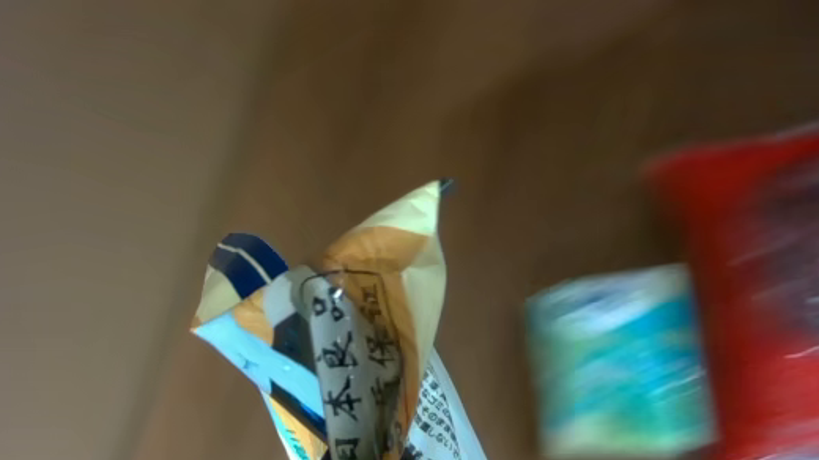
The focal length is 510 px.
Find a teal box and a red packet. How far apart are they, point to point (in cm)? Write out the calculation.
Teal box: pixel (621, 363), depth ≈ 22.0 cm
Red packet: pixel (797, 333), depth ≈ 18.8 cm
Difference across the image ≈ 5.3 cm
Depth difference = 22.0 − 18.8 = 3.2 cm
Total distance = √(difference across the image² + depth difference²) = √(5.3² + 3.2²) = 6.2 cm
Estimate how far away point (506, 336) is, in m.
0.267
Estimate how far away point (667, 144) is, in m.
0.253
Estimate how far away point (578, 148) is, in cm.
27.4
